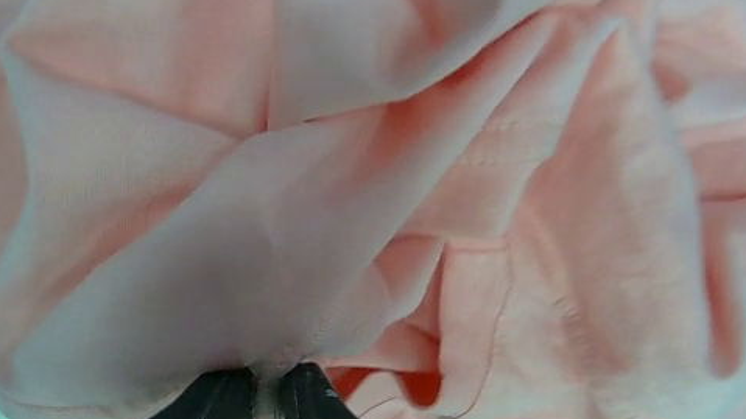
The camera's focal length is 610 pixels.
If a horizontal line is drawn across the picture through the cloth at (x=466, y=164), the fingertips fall below it.
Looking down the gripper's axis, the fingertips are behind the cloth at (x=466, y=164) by 2.5 in.
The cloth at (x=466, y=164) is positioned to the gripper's right.
